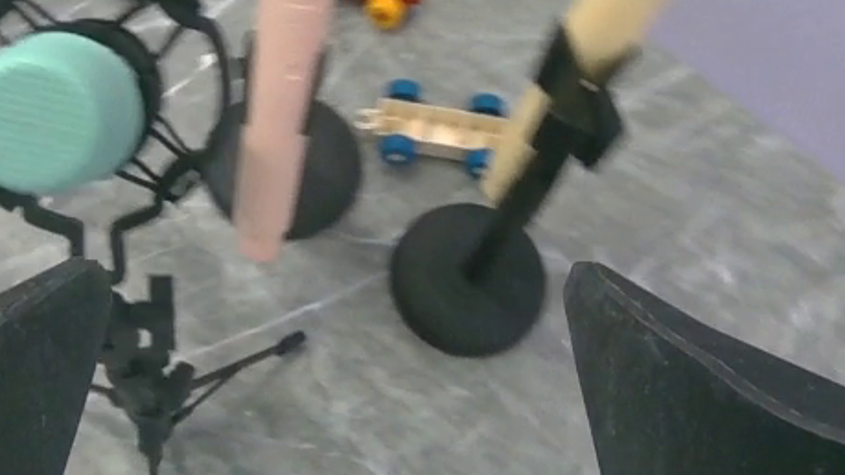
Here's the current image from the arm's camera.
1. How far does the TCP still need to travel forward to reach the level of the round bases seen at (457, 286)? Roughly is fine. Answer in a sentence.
To be level with the round bases seen at (457, 286), the gripper must still advance 21 cm.
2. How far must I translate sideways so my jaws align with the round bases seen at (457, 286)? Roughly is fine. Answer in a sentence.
The off-center distance of the round bases seen at (457, 286) from the gripper centerline is 7 cm right.
